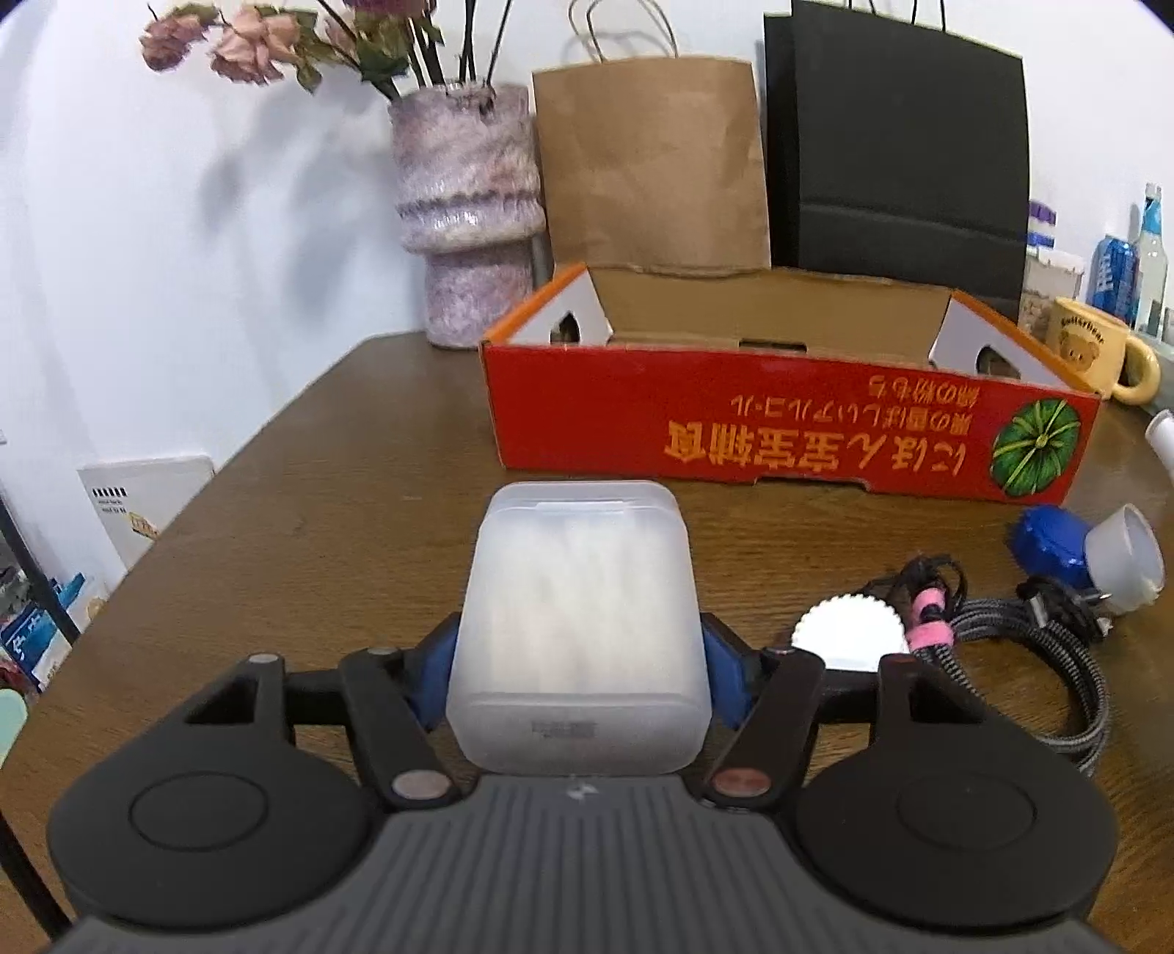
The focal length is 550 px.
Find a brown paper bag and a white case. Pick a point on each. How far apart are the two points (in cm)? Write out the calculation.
Brown paper bag: pixel (650, 147), depth ≈ 41.5 cm
White case: pixel (580, 654), depth ≈ 11.9 cm
Gap across the image ≈ 34.6 cm
Depth gap = 41.5 - 11.9 = 29.6 cm
Total distance = √(gap across the image² + depth gap²) = √(34.6² + 29.6²) = 45.5 cm
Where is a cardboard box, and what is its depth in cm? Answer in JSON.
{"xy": [784, 372], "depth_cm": 22.4}
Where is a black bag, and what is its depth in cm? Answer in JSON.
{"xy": [894, 127], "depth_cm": 33.6}
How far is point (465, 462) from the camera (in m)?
0.304
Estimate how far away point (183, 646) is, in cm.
18.7
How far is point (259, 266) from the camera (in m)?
0.549
